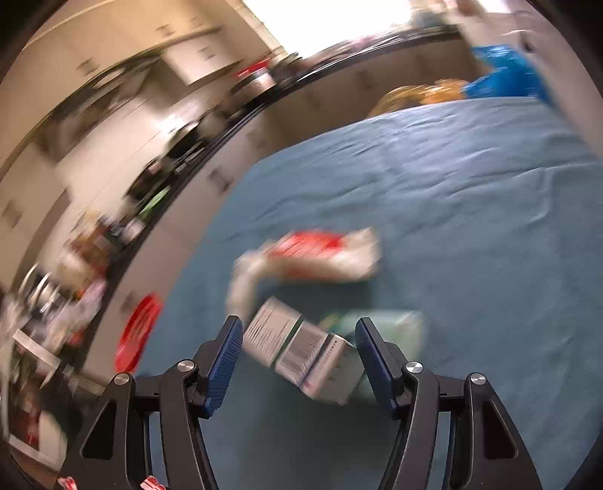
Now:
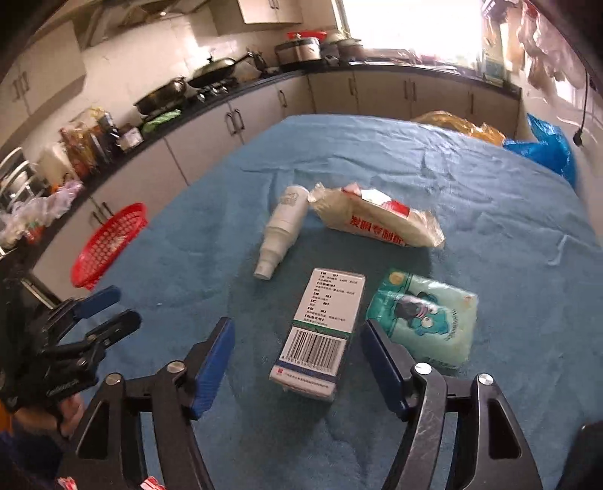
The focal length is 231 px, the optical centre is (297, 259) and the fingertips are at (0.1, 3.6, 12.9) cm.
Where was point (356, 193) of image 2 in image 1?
[281, 251]
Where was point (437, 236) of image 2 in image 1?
[368, 261]
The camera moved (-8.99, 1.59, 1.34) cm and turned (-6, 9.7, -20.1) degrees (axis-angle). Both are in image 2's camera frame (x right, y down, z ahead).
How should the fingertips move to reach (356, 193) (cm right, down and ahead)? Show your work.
Same point in image 1: (281, 251)
Lens distortion: small
Corrected for the turn = (281, 251) rotated by (6, -9.7, 20.1) degrees = (249, 214)
Parallax in x = 249 - 356 = -107 px
Pixels from centre = 249 - 297 = -48 px
Depth = (focal length · move right - pixels from centre · move ahead) / parallax = (231 · (-8.99) - (-48) · 1.34) / (-107) = (-2076.69 - (-64.32)) / (-107) = -2012.37 / (-107) = 18.8 cm
Right of the camera ≈ 5.1 cm
Down from the camera ≈ -5.7 cm
From the fingertips = (right, down, depth) - fingertips = (5.1, -5.7, 18.8) - (0.1, 3.6, 12.9) = (5.0, -9.3, 5.9) cm
Between the fingers? no
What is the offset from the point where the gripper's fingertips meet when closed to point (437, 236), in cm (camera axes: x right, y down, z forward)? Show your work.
Same point in image 1: (368, 261)
Lens distortion: too large to triangulate
Depth by eye ≈ 16.3 cm
Right of the camera ≈ 11.4 cm
Down from the camera ≈ -1.9 cm
From the fingertips = (right, down, depth) - fingertips = (11.4, -1.9, 16.3) - (0.1, 3.6, 12.9) = (11.3, -5.5, 3.4) cm
Between the fingers? no
